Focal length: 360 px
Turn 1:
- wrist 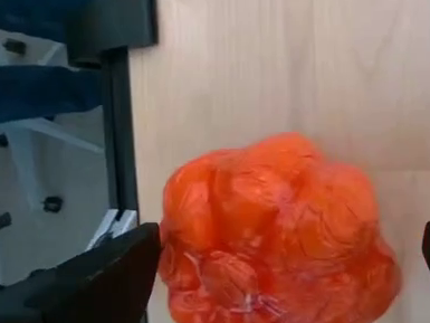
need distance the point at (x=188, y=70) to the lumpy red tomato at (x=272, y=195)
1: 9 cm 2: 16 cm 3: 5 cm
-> 1
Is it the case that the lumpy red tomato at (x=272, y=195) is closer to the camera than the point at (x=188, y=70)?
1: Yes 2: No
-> 1
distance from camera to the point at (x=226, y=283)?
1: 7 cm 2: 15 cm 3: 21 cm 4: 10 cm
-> 4
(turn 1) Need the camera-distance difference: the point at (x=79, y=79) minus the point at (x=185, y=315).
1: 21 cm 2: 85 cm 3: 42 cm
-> 2
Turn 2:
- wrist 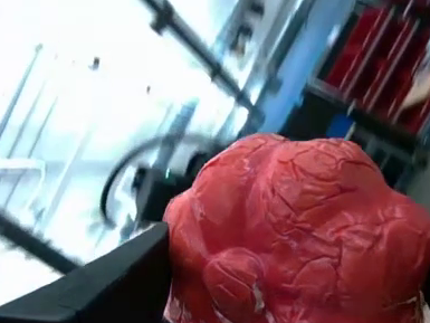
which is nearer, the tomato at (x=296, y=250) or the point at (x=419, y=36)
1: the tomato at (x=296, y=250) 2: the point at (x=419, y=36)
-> 1
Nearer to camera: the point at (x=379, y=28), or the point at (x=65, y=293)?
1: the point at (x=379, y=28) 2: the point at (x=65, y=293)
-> 2
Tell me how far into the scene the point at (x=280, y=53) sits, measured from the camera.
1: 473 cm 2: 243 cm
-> 1
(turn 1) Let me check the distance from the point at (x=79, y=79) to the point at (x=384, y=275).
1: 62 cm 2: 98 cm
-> 2
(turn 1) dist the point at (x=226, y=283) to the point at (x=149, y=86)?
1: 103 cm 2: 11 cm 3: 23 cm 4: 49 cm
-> 2
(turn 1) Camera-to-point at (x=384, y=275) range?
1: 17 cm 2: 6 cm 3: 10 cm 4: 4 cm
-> 3
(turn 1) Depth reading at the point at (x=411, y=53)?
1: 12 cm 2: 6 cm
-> 1
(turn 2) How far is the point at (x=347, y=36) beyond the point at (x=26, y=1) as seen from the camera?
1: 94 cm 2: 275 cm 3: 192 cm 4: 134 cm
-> 3
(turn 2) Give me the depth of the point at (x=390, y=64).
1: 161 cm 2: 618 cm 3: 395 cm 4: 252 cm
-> 3
